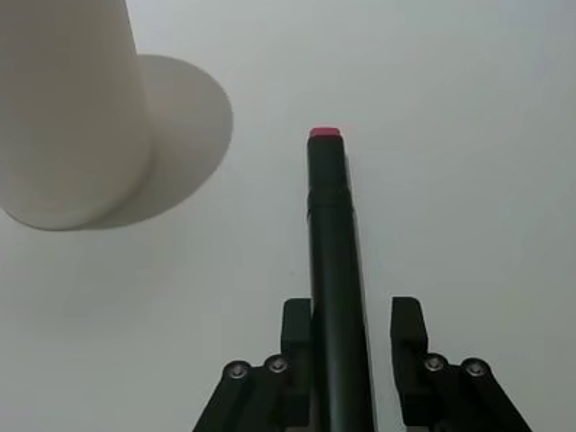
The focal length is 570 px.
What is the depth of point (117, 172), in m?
0.196
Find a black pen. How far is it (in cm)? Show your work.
Pixel: (333, 255)
Endpoints: (312, 285), (361, 281)
Size in pixels = √((361 - 312)² + (285 - 281)²) = 49 px
True size ≈ 1.5 cm
Depth = focal length × true size / size in pixels = 570 × 1.5 / 49 = 17.4 cm
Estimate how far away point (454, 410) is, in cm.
14.0
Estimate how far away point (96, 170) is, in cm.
18.7
